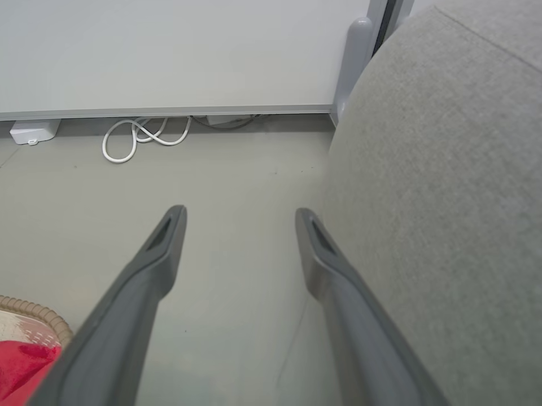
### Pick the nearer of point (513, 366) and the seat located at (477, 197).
Point (513, 366).

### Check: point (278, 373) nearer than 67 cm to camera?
Yes

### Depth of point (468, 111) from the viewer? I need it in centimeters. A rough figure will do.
The camera is 13 cm from point (468, 111).

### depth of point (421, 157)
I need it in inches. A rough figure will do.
6 in.

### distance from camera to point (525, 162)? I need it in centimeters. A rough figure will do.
10 cm from the camera.

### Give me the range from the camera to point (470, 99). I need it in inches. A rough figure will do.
I'd estimate 5 in.

